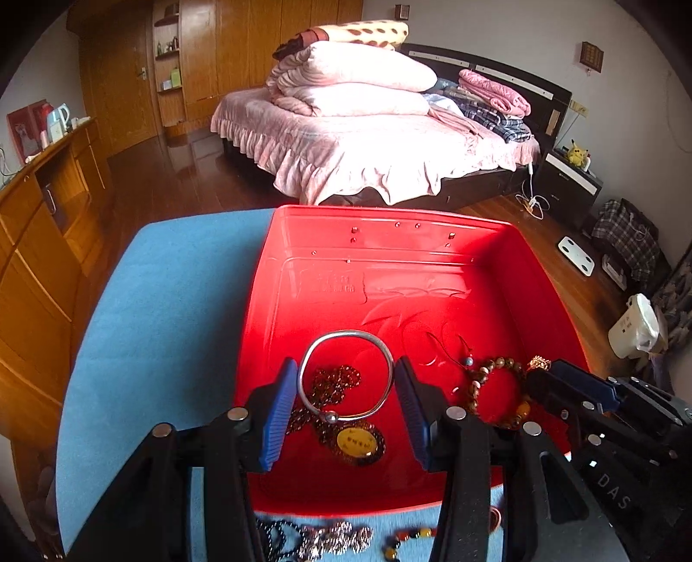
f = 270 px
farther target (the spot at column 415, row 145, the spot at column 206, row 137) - The spot at column 206, row 137.
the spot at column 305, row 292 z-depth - 0.249 m.
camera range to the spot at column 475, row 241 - 0.260 m.
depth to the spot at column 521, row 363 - 0.210 m.
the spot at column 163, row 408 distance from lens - 0.164 m.
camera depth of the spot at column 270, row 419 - 0.073 m.
